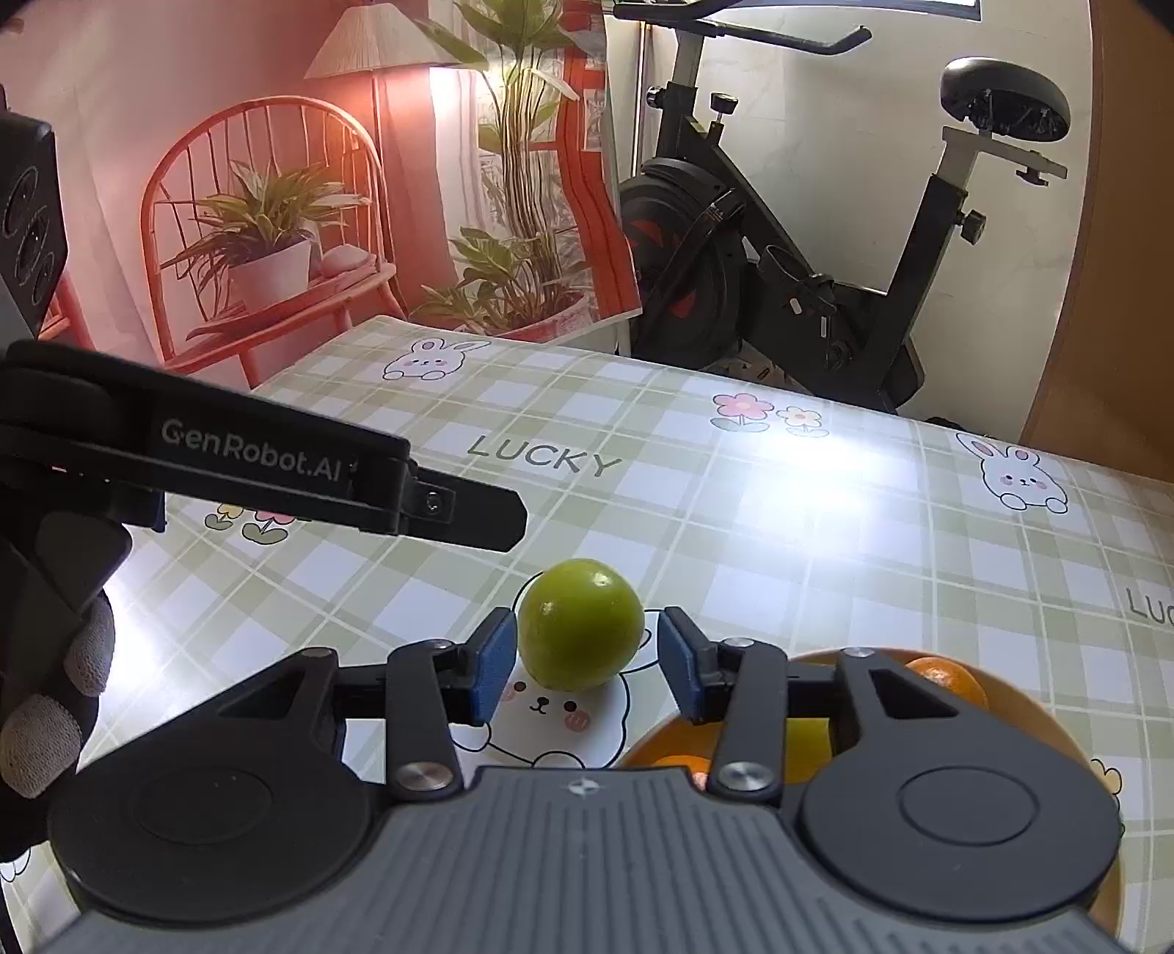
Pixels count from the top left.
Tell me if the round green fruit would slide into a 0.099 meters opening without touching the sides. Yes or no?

Yes

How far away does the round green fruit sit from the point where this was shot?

0.178 meters

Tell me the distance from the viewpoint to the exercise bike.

0.999 meters

